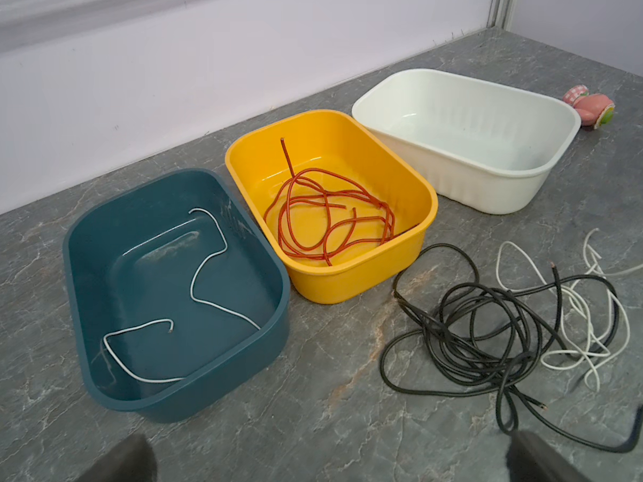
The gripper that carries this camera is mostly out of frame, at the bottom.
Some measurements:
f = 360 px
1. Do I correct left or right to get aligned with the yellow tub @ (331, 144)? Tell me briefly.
For the yellow tub, it's right.
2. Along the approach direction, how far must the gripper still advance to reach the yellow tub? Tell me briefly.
Close to 0.434 m.
